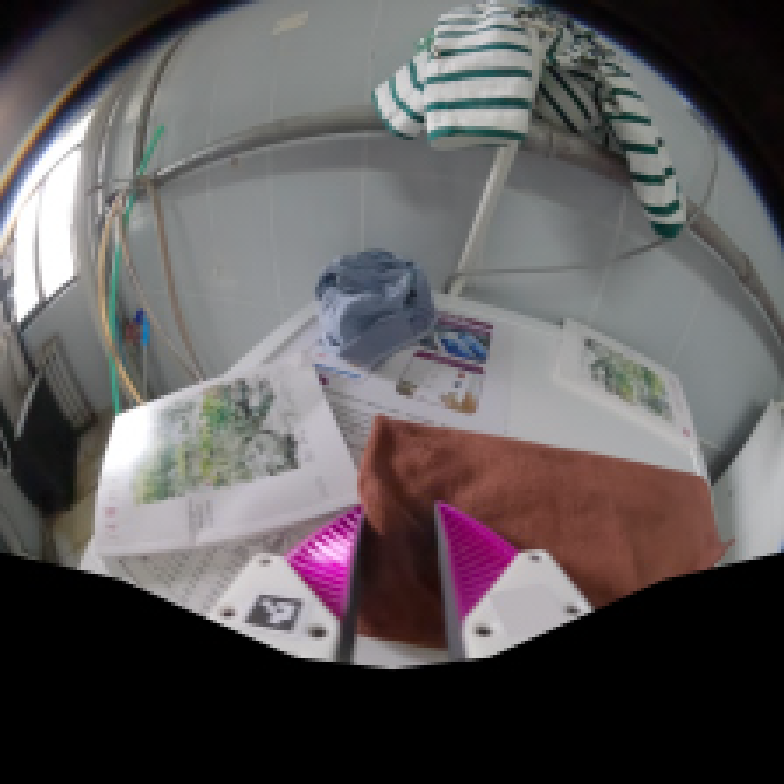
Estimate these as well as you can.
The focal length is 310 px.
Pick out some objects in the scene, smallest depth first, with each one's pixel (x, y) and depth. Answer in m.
- brown cloth: [617, 526], 0.163 m
- white book: [264, 449], 0.217 m
- metal pipe: [505, 159], 0.230 m
- blue crumpled cloth: [372, 306], 0.329 m
- white book: [593, 365], 0.331 m

